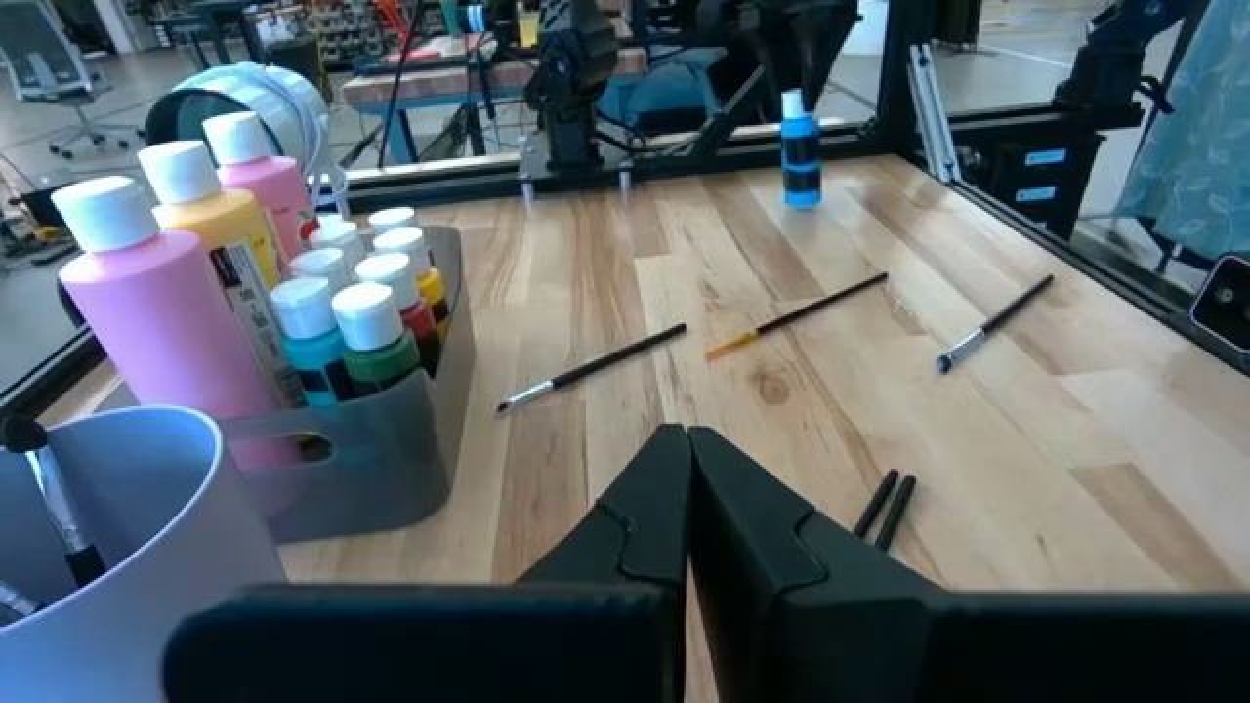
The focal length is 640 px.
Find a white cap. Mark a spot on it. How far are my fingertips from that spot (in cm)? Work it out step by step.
Where the fingertips would meet: pixel (687, 467), depth ~ 11.0 cm
White cap: pixel (102, 204), depth ~ 23.4 cm
Ahead = object depth - fingertip depth = 23.4 - 11.0 = 12.4 cm
Right of the fingertips ~ -20.7 cm
Down from the fingertips ~ -7.6 cm
Total distance = sqrt(ahead**2 + right**2 + down**2) = sqrt(12.4**2 + (-20.7)**2 + (-7.6)**2) = 25.3 cm
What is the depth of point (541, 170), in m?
0.709
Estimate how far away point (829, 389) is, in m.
0.365
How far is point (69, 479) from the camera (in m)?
0.171
